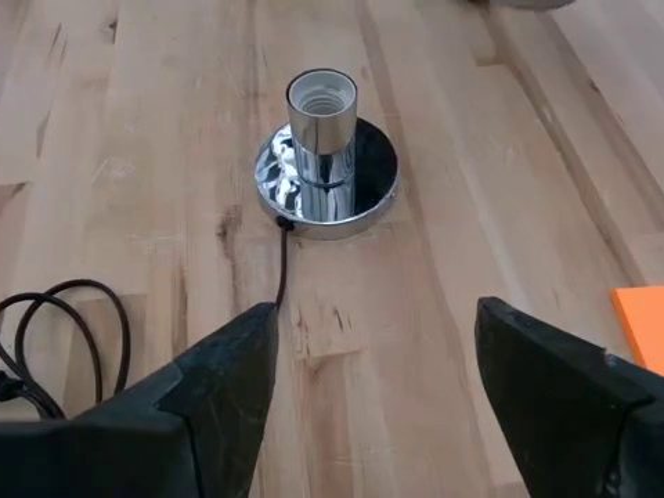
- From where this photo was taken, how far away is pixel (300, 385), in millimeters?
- 247 millimeters
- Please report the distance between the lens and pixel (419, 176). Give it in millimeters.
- 319 millimeters
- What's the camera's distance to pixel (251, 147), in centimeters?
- 33.6 centimeters
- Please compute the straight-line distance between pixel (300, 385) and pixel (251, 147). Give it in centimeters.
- 18.1 centimeters
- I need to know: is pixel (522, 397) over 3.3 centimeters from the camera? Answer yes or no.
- yes
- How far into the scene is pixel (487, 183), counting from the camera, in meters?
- 0.314 meters
